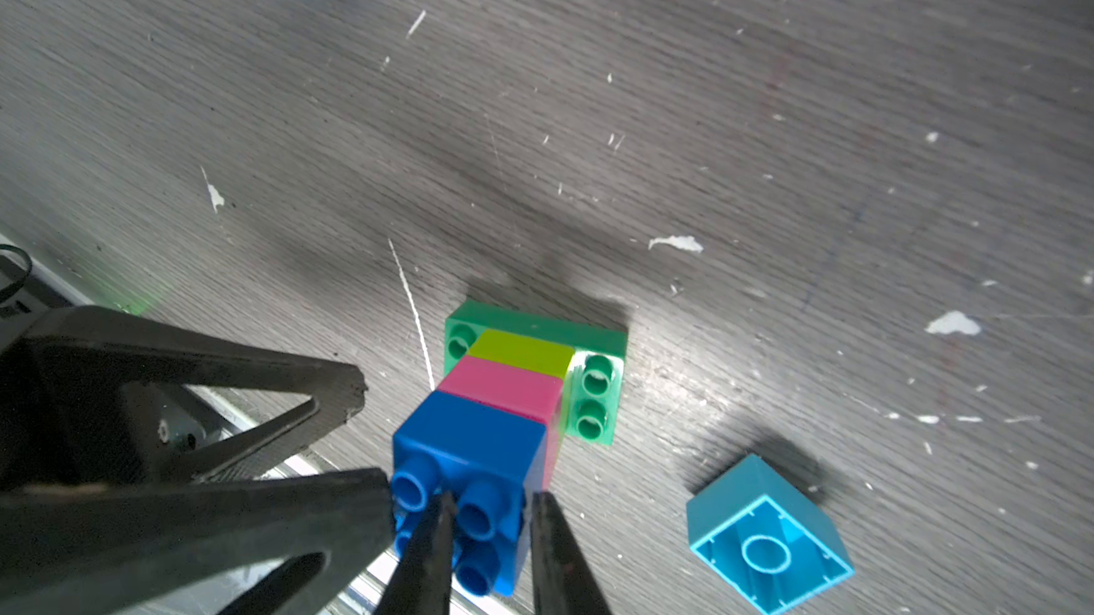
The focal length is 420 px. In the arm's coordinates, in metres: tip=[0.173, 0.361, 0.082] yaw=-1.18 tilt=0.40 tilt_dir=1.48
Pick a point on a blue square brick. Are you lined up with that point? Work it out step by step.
Blue square brick: pixel (470, 449)
Going straight down, the gripper lands at: (503, 512)
Offset right in the image ~ -0.009 m
Offset up in the image ~ 0.011 m
Image right, in the arm's axes = (cos(yaw), sin(yaw)) = (cos(-1.18), sin(-1.18)) = (0.381, -0.925)
Image up, in the arm's axes = (-sin(yaw), cos(yaw)) = (0.925, 0.381)
Move = offset right * image right + offset up * image up = -0.009 * (0.381, -0.925) + 0.011 * (0.925, 0.381) = (0.007, 0.013) m
Goal = tip + move = (0.173, 0.361) + (0.007, 0.013) = (0.180, 0.374) m
Distance to move = sqrt(0.007**2 + 0.013**2) = 0.015 m
Lined up (within 0.02 m)? 0.015 < 0.02, so yes
